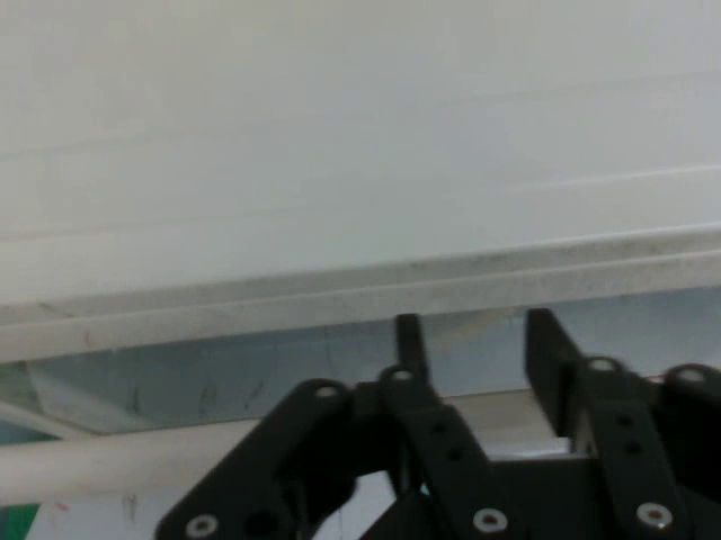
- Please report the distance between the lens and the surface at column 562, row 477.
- About 115 mm
